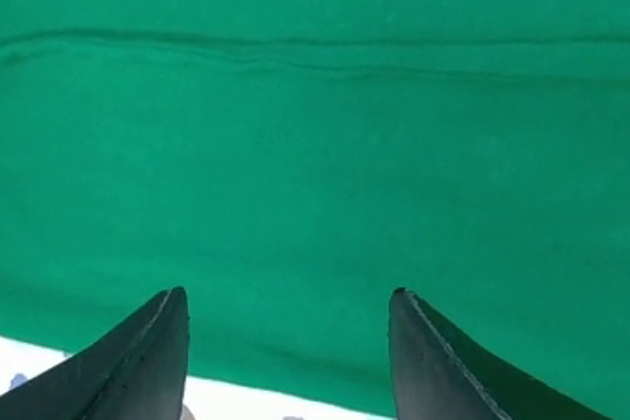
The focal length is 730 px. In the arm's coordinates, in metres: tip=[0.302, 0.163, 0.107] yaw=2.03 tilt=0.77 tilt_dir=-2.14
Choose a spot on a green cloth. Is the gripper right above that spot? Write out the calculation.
Green cloth: at (59, 43)
Going straight down, the gripper lands at: (420, 215)
Gap right in the picture ≈ -0.140 m
Gap up in the picture ≈ 0.053 m
Picture right, in the arm's axes = (cos(yaw), sin(yaw)) = (cos(2.03), sin(2.03)) = (-0.443, 0.896)
Picture up, in the arm's axes = (-sin(yaw), cos(yaw)) = (-0.896, -0.443)
Move = gap right · picture right + gap up · picture up = -0.140 · (-0.443, 0.896) + 0.053 · (-0.896, -0.443) = (0.015, -0.149) m
New position = tip + move = (0.302, 0.163) + (0.015, -0.149) = (0.317, 0.014) m
Length of the move = √(0.015² + (-0.149)²) = 0.150 m
Lined up (within 0.02 m)? 0.150 ≥ 0.02, so no
